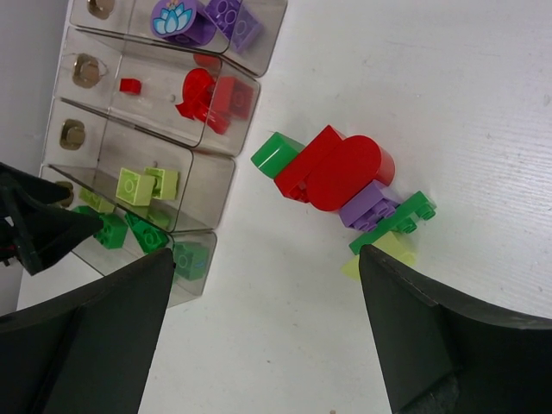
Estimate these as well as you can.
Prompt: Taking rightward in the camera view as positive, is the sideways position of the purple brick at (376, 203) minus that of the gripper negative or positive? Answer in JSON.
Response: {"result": "positive"}

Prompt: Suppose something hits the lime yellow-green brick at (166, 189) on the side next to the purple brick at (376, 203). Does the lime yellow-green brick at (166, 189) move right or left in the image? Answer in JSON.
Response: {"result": "left"}

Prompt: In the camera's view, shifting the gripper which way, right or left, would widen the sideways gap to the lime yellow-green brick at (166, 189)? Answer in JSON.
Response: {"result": "right"}

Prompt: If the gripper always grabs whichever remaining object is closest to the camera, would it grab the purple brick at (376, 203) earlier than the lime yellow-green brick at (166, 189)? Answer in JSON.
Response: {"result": "yes"}

